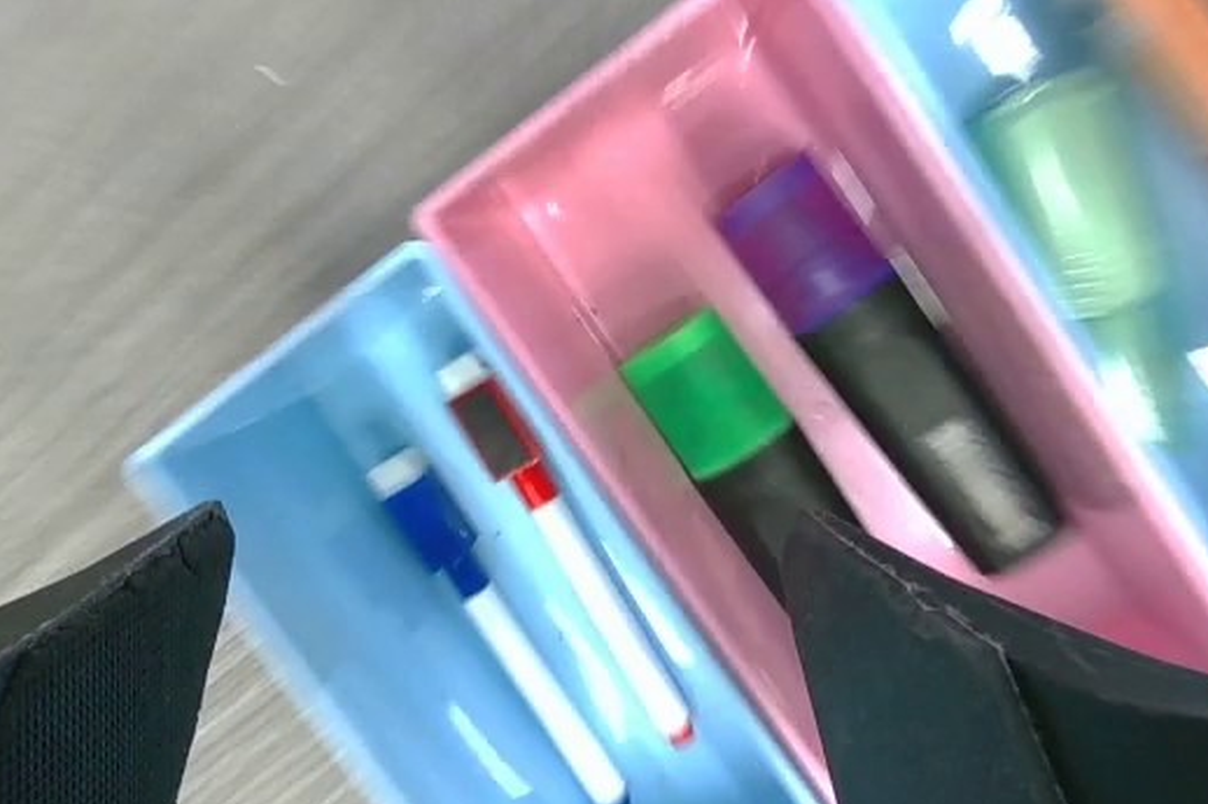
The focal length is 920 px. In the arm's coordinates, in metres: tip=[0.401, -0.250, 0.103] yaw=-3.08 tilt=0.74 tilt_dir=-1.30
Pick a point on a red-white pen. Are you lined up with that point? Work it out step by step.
Red-white pen: pixel (495, 429)
Spot straight below the gripper: (580, 434)
Offset right in the image: about -0.018 m
Offset up in the image: about 0.004 m
Image right, in the arm's axes = (cos(yaw), sin(yaw)) = (cos(-3.08), sin(-3.08)) = (-0.998, -0.062)
Image up, in the arm's axes = (-sin(yaw), cos(yaw)) = (0.062, -0.998)
Move = offset right * image right + offset up * image up = -0.018 * (-0.998, -0.062) + 0.004 * (0.062, -0.998) = (0.018, -0.003) m
Goal = tip + move = (0.401, -0.250) + (0.018, -0.003) = (0.419, -0.253) m
Length of the move = sqrt(0.018^2 + (-0.003)^2) = 0.018 m
Lined up (within 0.02 m)? 0.018 < 0.02, so yes
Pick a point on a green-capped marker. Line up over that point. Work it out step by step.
Green-capped marker: pixel (717, 413)
Spot straight below the gripper: (580, 434)
Offset right in the image: about 0.033 m
Offset up in the image: about 0.009 m
Image right, in the arm's axes = (cos(yaw), sin(yaw)) = (cos(-3.08), sin(-3.08)) = (-0.998, -0.062)
Image up, in the arm's axes = (-sin(yaw), cos(yaw)) = (0.062, -0.998)
Move = offset right * image right + offset up * image up = 0.033 * (-0.998, -0.062) + 0.009 * (0.062, -0.998) = (-0.032, -0.011) m
Goal = tip + move = (0.401, -0.250) + (-0.032, -0.011) = (0.369, -0.261) m
Length of the move = sqrt((-0.032)^2 + (-0.011)^2) = 0.034 m
Already lined up (within 0.02 m)? 0.034 >= 0.02, so no
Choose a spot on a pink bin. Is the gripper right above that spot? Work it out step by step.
Pink bin: pixel (577, 234)
Spot straight below the gripper: (580, 434)
Offset right in the image: about -0.001 m
Offset up in the image: about 0.050 m
Image right, in the arm's axes = (cos(yaw), sin(yaw)) = (cos(-3.08), sin(-3.08)) = (-0.998, -0.062)
Image up, in the arm's axes = (-sin(yaw), cos(yaw)) = (0.062, -0.998)
Move = offset right * image right + offset up * image up = -0.001 * (-0.998, -0.062) + 0.050 * (0.062, -0.998) = (0.004, -0.050) m
Goal = tip + move = (0.401, -0.250) + (0.004, -0.050) = (0.405, -0.300) m
Length of the move = sqrt(0.004^2 + (-0.050)^2) = 0.050 m
Lined up (within 0.02 m)? 0.050 >= 0.02, so no
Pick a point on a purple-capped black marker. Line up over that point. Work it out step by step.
Purple-capped black marker: pixel (791, 231)
Spot straight below the gripper: (580, 434)
Offset right in the image: about 0.047 m
Offset up in the image: about 0.049 m
Image right, in the arm's axes = (cos(yaw), sin(yaw)) = (cos(-3.08), sin(-3.08)) = (-0.998, -0.062)
Image up, in the arm's axes = (-sin(yaw), cos(yaw)) = (0.062, -0.998)
Move = offset right * image right + offset up * image up = 0.047 * (-0.998, -0.062) + 0.049 * (0.062, -0.998) = (-0.044, -0.052) m
Goal = tip + move = (0.401, -0.250) + (-0.044, -0.052) = (0.357, -0.302) m
Length of the move = sqrt((-0.044)^2 + (-0.052)^2) = 0.068 m
Already lined up (within 0.02 m)? 0.068 >= 0.02, so no
